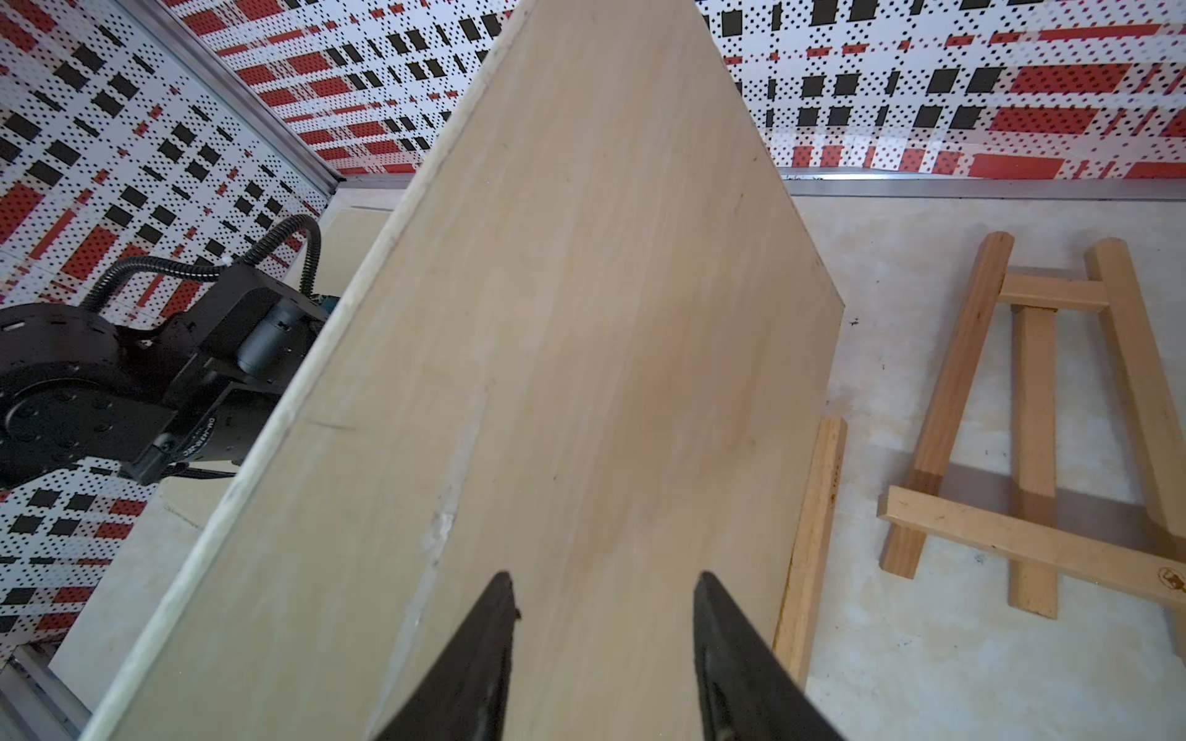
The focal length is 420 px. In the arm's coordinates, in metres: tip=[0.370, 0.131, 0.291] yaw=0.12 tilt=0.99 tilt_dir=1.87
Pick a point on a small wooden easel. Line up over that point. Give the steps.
Small wooden easel: pixel (1023, 536)
Spot straight below the gripper: (663, 605)
Error right in the picture ≈ 0.210 m
Error up in the picture ≈ 0.036 m
Picture right, in the arm's axes = (cos(yaw), sin(yaw)) = (cos(0.12), sin(0.12)) = (0.993, 0.120)
Picture up, in the arm's axes = (-sin(yaw), cos(yaw)) = (-0.120, 0.993)
Move = error right * picture right + error up * picture up = 0.210 * (0.993, 0.120) + 0.036 * (-0.120, 0.993) = (0.204, 0.061) m
New position = tip + move = (0.370, 0.131) + (0.204, 0.061) = (0.574, 0.192) m
Distance to move = sqrt(0.204^2 + 0.061^2) = 0.213 m
Already lined up (within 0.02 m)? 0.213 >= 0.02, so no
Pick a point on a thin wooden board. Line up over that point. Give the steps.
Thin wooden board: pixel (550, 410)
Spot straight below the gripper: (663, 605)
Error right in the picture ≈ -0.024 m
Error up in the picture ≈ 0.055 m
Picture right, in the arm's axes = (cos(yaw), sin(yaw)) = (cos(0.12), sin(0.12)) = (0.993, 0.120)
Picture up, in the arm's axes = (-sin(yaw), cos(yaw)) = (-0.120, 0.993)
Move = error right * picture right + error up * picture up = -0.024 * (0.993, 0.120) + 0.055 * (-0.120, 0.993) = (-0.030, 0.052) m
New position = tip + move = (0.370, 0.131) + (-0.030, 0.052) = (0.340, 0.183) m
Distance to move = sqrt((-0.030)^2 + 0.052^2) = 0.060 m
Already lined up (within 0.02 m)? 0.060 >= 0.02, so no
